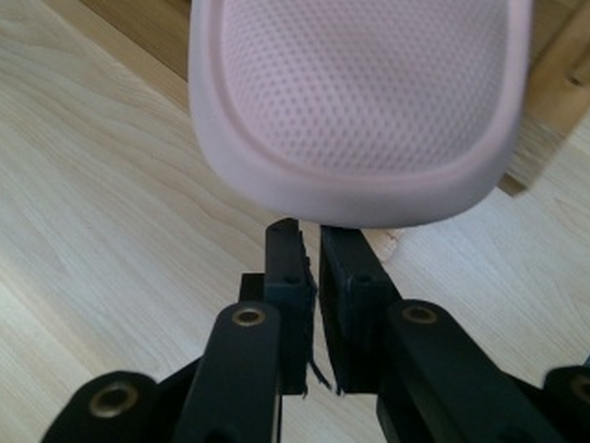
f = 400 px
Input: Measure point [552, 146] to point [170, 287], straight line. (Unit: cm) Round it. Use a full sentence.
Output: From point [552, 146] to point [170, 287] it is 26 cm.
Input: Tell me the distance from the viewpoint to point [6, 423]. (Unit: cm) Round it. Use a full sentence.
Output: Point [6, 423] sits 28 cm from the camera.
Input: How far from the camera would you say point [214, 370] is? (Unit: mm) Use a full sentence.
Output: In this image, the depth of point [214, 370] is roughly 58 mm.
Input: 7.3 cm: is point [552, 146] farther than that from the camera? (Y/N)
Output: Y
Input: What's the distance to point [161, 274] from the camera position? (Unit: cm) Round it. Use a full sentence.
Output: The distance from the camera to point [161, 274] is 30 cm.
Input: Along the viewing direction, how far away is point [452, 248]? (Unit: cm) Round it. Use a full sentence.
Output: The camera sees point [452, 248] at a depth of 31 cm.
